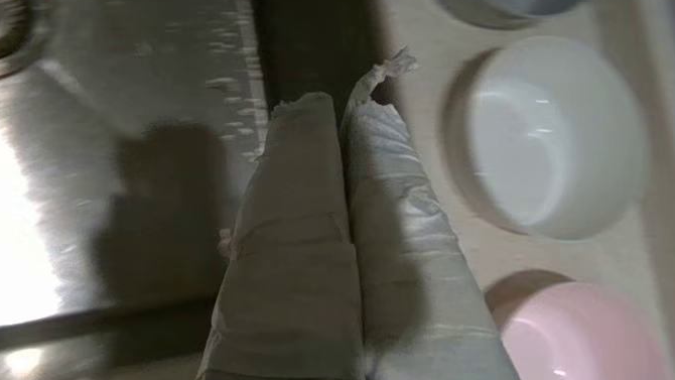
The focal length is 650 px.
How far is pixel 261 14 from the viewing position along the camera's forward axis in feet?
1.977

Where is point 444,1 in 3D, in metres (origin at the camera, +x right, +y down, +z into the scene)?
(0.067, -0.120, 0.416)

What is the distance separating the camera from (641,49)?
452mm

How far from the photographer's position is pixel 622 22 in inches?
17.77

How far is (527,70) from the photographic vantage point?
416 mm

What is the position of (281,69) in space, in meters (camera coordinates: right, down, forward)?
(-0.052, -0.109, 0.578)

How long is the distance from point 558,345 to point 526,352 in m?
0.022

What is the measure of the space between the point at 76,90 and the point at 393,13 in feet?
0.963

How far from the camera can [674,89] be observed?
451 millimetres

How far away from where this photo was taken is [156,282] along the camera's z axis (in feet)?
1.728

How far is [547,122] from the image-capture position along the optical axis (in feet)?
1.412

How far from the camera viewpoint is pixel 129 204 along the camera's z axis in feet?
1.760

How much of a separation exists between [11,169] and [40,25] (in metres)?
0.131

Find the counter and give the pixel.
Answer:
[642, 94]

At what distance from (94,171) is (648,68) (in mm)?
427
